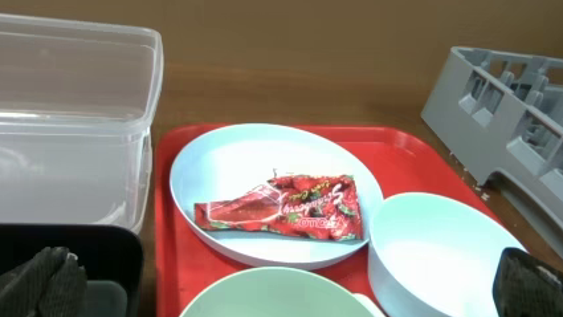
Robot, how far up or down in your own frame do you need to shift to line up with the green bowl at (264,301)? I need it in centimetres.
13.8 down

Does aligning the hand with the green bowl involve moving right? Return a boolean.
false

Suppose you drive the end effector forward by 26 cm. Would you still come up short of the green bowl? Return a boolean.
false

Where is the red tray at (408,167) left-right relative to the gripper fingers, and how far? I need it in centimetres.
12.8 to the right

Along the direction of approach, how far does the red tray lie ahead of the tips? I need it in centimetres. Number only.
32.3

